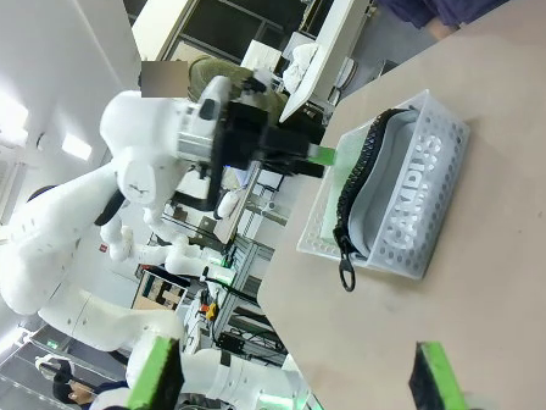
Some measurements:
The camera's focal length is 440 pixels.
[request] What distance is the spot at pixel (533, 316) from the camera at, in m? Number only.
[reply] 0.286
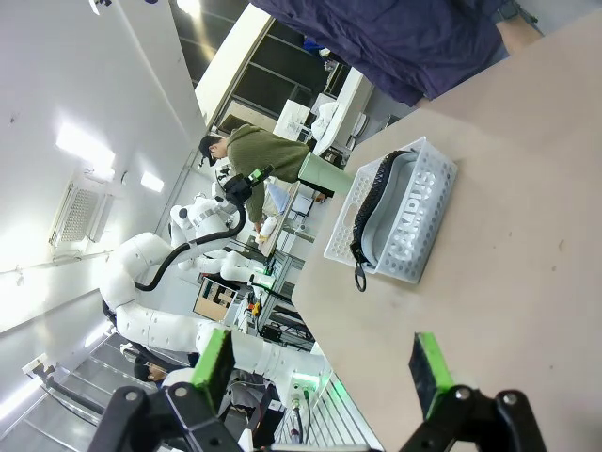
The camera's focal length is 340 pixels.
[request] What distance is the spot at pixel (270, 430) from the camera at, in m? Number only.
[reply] 1.816
